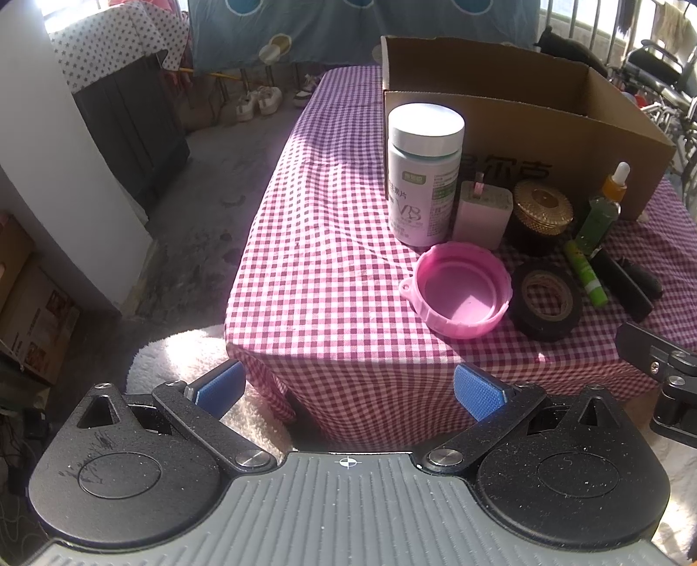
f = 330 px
I need to know if pixel (319, 348) is closer than 90 mm to the camera.
no
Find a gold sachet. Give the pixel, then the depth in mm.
not in this picture
